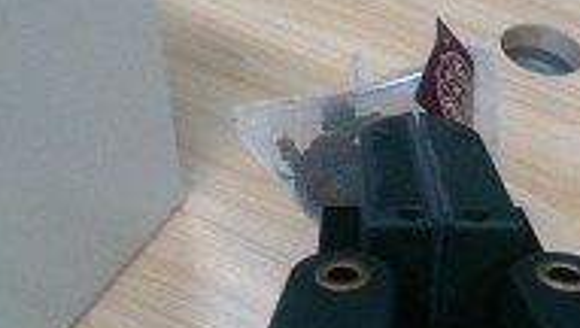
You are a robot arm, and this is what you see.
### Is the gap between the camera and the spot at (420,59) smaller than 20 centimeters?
no

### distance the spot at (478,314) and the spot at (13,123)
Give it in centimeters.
14.7 centimeters

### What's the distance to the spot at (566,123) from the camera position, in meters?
0.332 meters

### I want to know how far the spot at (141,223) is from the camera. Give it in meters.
0.269 meters

